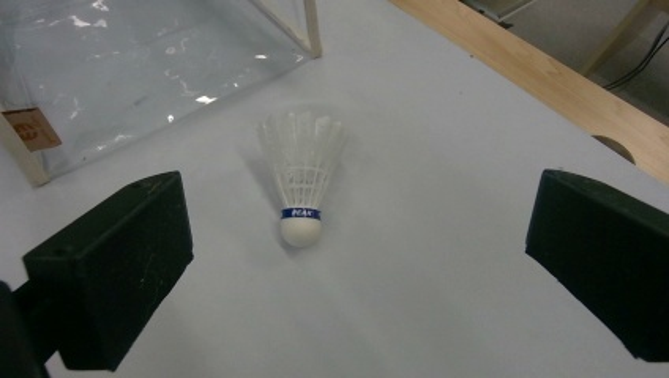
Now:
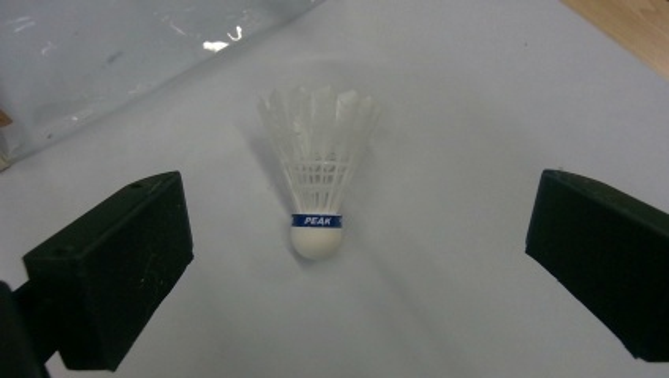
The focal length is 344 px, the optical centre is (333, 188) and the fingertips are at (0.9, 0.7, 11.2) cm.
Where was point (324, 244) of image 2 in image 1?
[307, 233]
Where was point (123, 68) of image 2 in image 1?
[146, 108]
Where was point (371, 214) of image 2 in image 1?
[345, 216]
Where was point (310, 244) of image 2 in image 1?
[295, 233]
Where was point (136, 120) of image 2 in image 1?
[156, 146]
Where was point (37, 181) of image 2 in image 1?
[71, 194]
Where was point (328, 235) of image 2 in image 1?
[310, 224]
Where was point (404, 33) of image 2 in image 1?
[368, 84]
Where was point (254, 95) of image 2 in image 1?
[251, 128]
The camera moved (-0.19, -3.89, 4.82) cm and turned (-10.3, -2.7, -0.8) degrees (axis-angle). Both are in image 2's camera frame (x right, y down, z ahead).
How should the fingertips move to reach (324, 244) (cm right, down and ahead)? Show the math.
Match in image 1: (307, 233)
Lens distortion: small
Without the rotation = (307, 233) rotated by (10.3, 2.7, 0.8) degrees = (323, 171)
Disparity in y = 171 − 244 = -73 px
Pixels from centre = 171 − 188 = -17 px
Depth = (focal length × move down − pixels from centre × move ahead) / disparity = (344 × (-3.89) − (-17) × 4.82) / (-73) = (-1338.16 − (-81.94)) / (-73) = -1256.22 / (-73) = 17.2 cm
Right of the camera = (x − centre x) × depth / focal length = (324 − 333) × 17.2 / 344 = -0.4 cm
Down from the camera = (y − centre y) × depth / focal length = (244 − 188) × 17.2 / 344 = 2.8 cm
From the fingertips = (right, down, depth) − fingertips = (-0.4, 2.8, 17.2) − (0.9, 0.7, 11.2) = (-1.3, 2.1, 6.0) cm
Between the fingers? no
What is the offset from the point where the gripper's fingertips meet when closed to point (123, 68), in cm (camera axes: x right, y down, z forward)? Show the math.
Match in image 1: (146, 108)
Lens distortion: small
Without the rotation = (146, 108) rotated by (10.3, 2.7, 0.8) degrees = (158, 39)
Disparity in x = 158 − 123 = 35 px
Pixels from centre = 158 − 333 = -175 px
Depth = (focal length × move right − pixels from centre × move ahead) / disparity = (344 × (-0.19) − (-175) × 4.82) / 35 = (-65.36 − (-843.5)) / 35 = 778.14 / 35 = 22.2 cm
Right of the camera ≈ -13.7 cm
Down from the camera ≈ -7.9 cm
From the fingertips = (right, down, depth) − fingertips = (-13.7, -7.9, 22.2) − (0.9, 0.7, 11.2) = (-14.6, -8.6, 11.0) cm
Between the fingers? no
